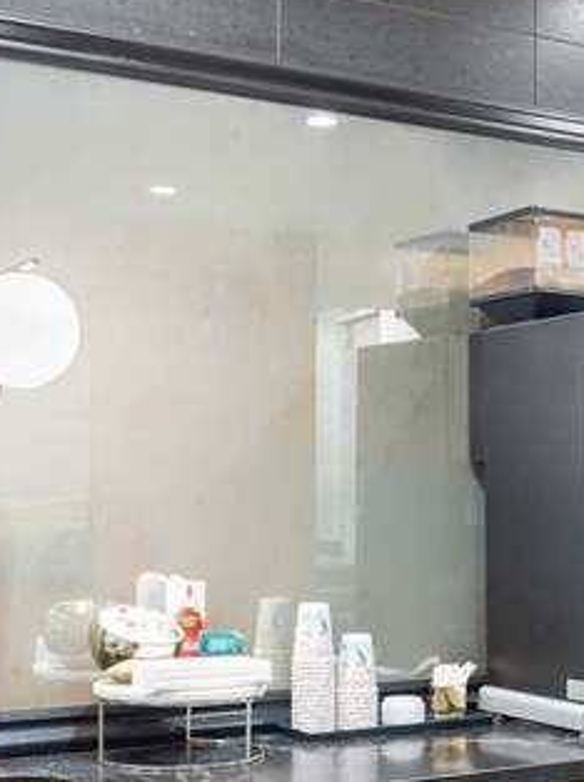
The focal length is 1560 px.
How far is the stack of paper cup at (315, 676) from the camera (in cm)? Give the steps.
Opposite edges: (312, 601), (312, 734)
True size ≈ 25.2 cm
Apparent size = 734 - 601 = 133 px
Depth = focal length · true size / apparent size = 1560 · 25.2 / 133 = 295.6 cm
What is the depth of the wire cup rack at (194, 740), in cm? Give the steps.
Opposite edges: (96, 725), (255, 731)
True size ≈ 27.4 cm
Apparent size = √((255 - 96)² + (731 - 725)²) = 159 px
Depth = focal length · true size / apparent size = 1560 · 27.4 / 159 = 268.8 cm
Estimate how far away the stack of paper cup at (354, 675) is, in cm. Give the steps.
Opposite edges: (357, 632), (357, 730)
True size ≈ 18.8 cm
Apparent size = 730 - 632 = 98 px
Depth = focal length · true size / apparent size = 1560 · 18.8 / 98 = 299.3 cm
